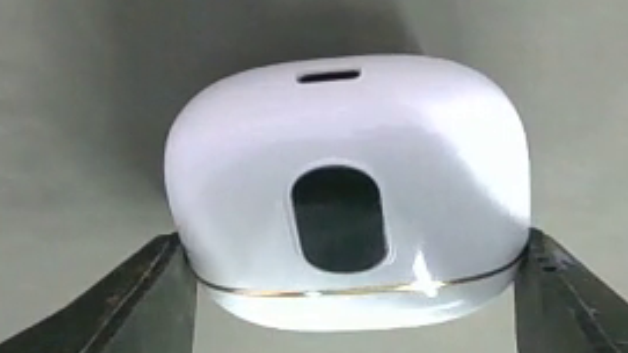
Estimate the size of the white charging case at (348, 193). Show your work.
Real size ≈ 5.2 cm
Edges: (171, 200), (530, 186)
Size in pixels = √((530 − 171)² + (200 − 186)²) = 359 px
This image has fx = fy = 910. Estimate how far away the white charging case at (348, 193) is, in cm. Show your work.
Depth = focal length × real size / size in pixels = 910 × 5.2 / 359 = 13.2 cm
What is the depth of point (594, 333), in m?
0.101
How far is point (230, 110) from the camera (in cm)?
12.6
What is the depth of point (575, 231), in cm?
17.9
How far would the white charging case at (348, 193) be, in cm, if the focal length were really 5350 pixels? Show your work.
Depth = focal length × real size / size in pixels = 5350 × 5.2 / 359 = 77.5 cm
